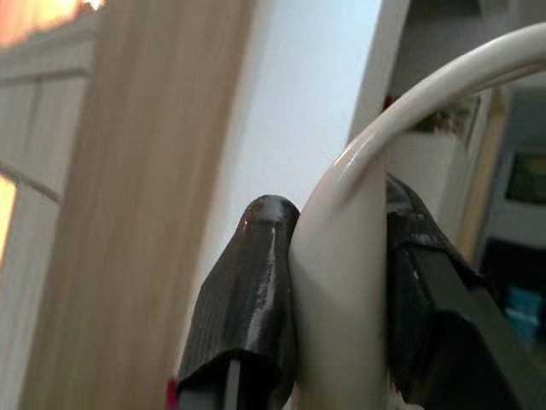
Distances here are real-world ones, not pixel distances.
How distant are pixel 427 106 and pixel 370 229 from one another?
0.024m

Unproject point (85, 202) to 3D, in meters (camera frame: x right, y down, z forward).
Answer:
(-0.450, 0.003, 0.833)

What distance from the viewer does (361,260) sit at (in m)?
0.063

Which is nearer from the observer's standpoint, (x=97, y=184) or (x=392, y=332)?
(x=392, y=332)

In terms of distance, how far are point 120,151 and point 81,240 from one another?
9.36 inches

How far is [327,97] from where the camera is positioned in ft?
2.872

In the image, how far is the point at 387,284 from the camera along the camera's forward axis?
0.065m

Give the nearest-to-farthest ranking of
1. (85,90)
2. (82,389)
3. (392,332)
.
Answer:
1. (392,332)
2. (85,90)
3. (82,389)

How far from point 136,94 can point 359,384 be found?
3.084 feet

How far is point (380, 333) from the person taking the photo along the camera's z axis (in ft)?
0.212

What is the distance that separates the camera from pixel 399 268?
2.43 inches

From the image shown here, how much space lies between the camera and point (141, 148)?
2.949 ft

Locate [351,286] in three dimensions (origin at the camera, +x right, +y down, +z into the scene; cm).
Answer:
(1.5, 1.6, 6.3)

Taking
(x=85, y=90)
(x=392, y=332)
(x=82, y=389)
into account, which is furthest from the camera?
(x=82, y=389)

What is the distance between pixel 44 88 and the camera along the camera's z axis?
839 mm

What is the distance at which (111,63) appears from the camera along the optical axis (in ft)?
2.713

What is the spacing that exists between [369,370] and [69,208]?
900mm

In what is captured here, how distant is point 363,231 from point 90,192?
0.898m

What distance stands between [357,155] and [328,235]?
0.051 feet

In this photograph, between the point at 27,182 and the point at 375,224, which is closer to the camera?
the point at 375,224

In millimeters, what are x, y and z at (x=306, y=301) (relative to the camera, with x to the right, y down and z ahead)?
(7, 19, 65)

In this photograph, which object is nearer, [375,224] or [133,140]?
[375,224]

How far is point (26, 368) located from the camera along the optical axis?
2.691 ft
